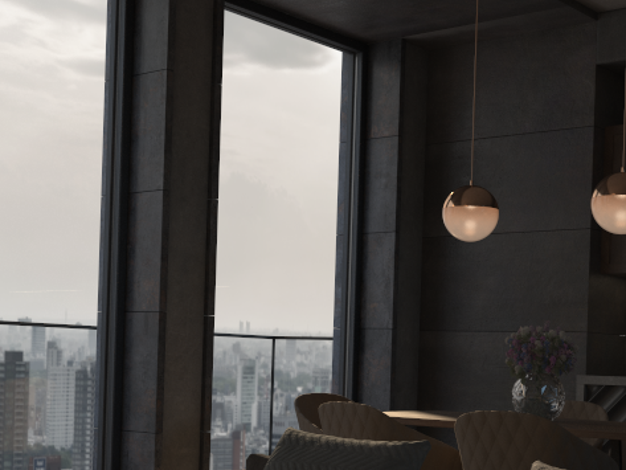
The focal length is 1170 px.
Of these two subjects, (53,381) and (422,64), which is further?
(422,64)

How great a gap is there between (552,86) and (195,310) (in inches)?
103

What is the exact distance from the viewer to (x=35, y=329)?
220 inches

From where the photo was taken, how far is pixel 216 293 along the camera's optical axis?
6.50 metres

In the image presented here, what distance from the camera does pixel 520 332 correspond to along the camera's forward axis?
4.64 metres

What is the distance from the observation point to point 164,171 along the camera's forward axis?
586 centimetres

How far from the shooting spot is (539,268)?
697cm

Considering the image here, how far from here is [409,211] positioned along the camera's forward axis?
7.46 meters

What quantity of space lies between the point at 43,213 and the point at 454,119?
9.56ft

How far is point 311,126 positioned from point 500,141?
1.16 m

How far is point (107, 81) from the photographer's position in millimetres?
6014

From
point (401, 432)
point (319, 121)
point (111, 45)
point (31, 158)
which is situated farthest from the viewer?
point (319, 121)

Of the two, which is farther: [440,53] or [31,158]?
[440,53]

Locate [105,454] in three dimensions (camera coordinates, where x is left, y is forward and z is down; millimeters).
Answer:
(1050, 5851, 1108)

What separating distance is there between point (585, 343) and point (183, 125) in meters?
2.61

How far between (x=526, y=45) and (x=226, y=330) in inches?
99.3

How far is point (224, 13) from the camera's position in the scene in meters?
6.24

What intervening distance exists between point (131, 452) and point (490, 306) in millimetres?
2495

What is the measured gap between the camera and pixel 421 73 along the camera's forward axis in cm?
762

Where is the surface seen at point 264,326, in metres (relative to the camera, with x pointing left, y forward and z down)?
(0.28, 6.78, 0.53)

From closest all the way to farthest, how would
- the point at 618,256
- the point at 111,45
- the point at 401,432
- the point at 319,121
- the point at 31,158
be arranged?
1. the point at 401,432
2. the point at 31,158
3. the point at 111,45
4. the point at 618,256
5. the point at 319,121

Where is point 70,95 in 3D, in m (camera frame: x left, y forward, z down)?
(1.18, 5.83, -0.67)

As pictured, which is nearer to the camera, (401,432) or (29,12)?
(401,432)
